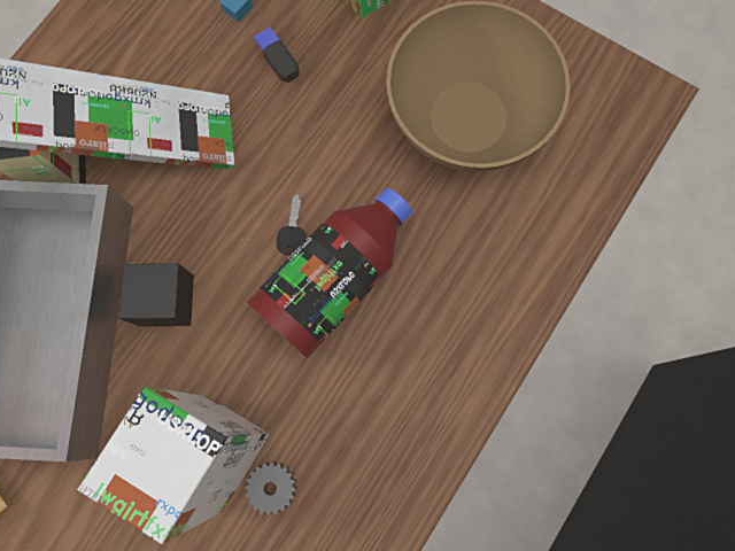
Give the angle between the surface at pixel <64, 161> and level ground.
approx. 90 deg
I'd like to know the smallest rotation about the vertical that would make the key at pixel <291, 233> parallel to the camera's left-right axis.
approx. 84 deg
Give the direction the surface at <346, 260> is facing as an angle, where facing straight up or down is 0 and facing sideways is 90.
approx. 15 deg
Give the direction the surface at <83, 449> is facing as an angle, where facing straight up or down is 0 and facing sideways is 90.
approx. 90 deg
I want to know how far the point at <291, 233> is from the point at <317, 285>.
approx. 9.0 cm
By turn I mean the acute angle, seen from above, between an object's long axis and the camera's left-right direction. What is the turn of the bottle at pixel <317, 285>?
approx. 48 deg
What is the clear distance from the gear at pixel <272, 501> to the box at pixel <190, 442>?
approx. 0.5 cm
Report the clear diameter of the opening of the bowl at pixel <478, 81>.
approx. 14.1 cm
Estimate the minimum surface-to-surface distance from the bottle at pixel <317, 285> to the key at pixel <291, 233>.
approx. 1.5 cm
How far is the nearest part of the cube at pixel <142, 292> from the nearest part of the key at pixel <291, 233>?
approx. 7.4 cm
